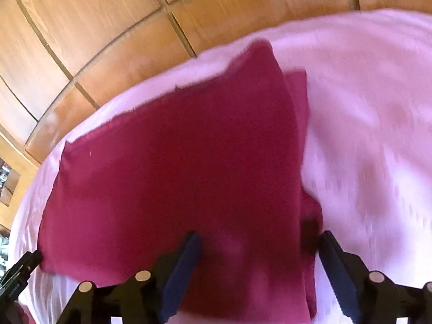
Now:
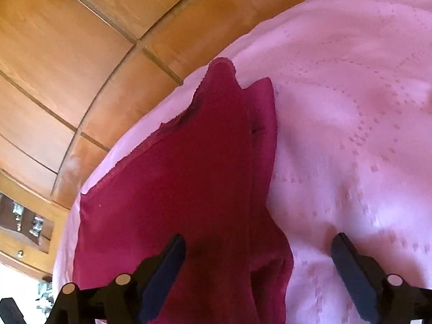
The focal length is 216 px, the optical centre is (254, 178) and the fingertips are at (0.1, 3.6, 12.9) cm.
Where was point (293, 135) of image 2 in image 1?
[323, 122]
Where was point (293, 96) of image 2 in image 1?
[326, 91]
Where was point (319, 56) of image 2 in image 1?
[347, 65]
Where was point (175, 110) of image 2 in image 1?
[192, 78]
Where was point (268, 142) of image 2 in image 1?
[303, 121]
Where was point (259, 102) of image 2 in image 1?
[295, 88]
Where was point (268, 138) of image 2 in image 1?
[303, 120]
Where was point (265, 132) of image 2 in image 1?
[300, 115]
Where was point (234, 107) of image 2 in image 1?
[275, 86]
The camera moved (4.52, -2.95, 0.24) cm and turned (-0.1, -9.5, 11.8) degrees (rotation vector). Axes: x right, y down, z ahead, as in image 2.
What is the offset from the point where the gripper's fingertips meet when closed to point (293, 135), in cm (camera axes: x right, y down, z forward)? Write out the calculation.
Match in image 1: (323, 122)
Lens distortion: small
Without the rotation = (323, 122) rotated by (0.1, 9.5, -11.8) degrees = (351, 100)
Parallax in x = 351 − 293 = 58 px
Pixels from centre = 351 − 254 = 97 px
Depth = (focal length × move right − pixels from centre × move ahead) ÷ parallax = (216 × 4.52 − 97 × 0.24) ÷ 58 = (976.32 − 23.28) ÷ 58 = 953.04 ÷ 58 = 16.4 cm
Right of the camera = (x − centre x) × depth ÷ focal length = (293 − 254) × 16.4 ÷ 216 = 3.0 cm
Down from the camera = (y − centre y) × depth ÷ focal length = (135 − 178) × 16.4 ÷ 216 = -3.3 cm
From the fingertips = (right, down, depth) − fingertips = (3.0, -3.3, 16.4) − (0.1, 3.6, 12.9) = (2.9, -6.9, 3.5) cm
Between the fingers? no
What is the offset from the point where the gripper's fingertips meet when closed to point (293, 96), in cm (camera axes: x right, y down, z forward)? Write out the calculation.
Match in image 1: (326, 91)
Lens distortion: significant, but it mostly cancels in the depth
Without the rotation = (326, 91) rotated by (0.1, 9.5, -11.8) degrees = (347, 67)
Parallax in x = 347 − 293 = 54 px
Pixels from centre = 347 − 254 = 93 px
Depth = (focal length × move right − pixels from centre × move ahead) ÷ parallax = (216 × 4.52 − 93 × 0.24) ÷ 54 = (976.32 − 22.32) ÷ 54 = 954 ÷ 54 = 17.7 cm
Right of the camera ≈ 3.4 cm
Down from the camera ≈ -7.2 cm
From the fingertips = (right, down, depth) − fingertips = (3.4, -7.2, 17.7) − (0.1, 3.6, 12.9) = (3.3, -10.8, 4.8) cm
Between the fingers? no
